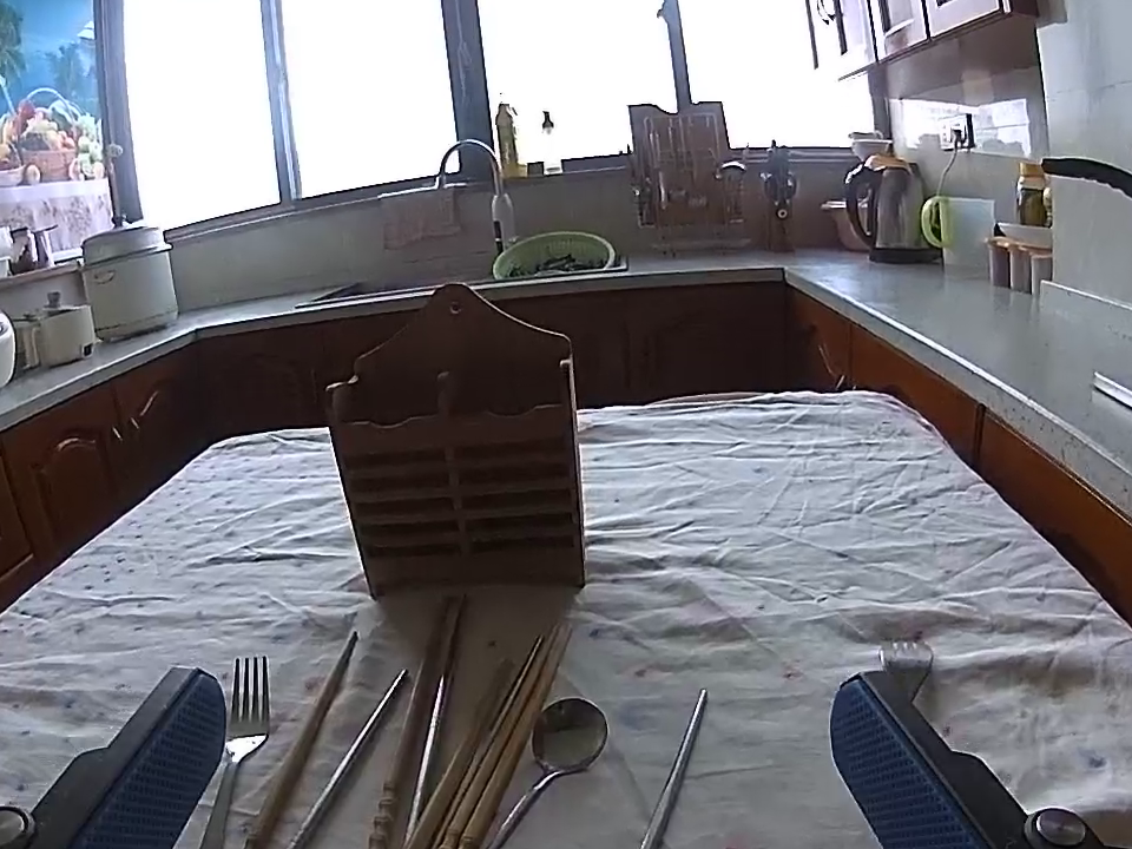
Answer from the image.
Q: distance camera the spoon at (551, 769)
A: 0.292 m from the camera.
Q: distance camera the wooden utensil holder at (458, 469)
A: 0.422 m from the camera.
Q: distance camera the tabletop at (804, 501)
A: 0.501 m from the camera.
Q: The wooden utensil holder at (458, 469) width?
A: About 0.143 m across.
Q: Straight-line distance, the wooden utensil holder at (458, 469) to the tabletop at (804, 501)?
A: Around 0.256 m, point to point.
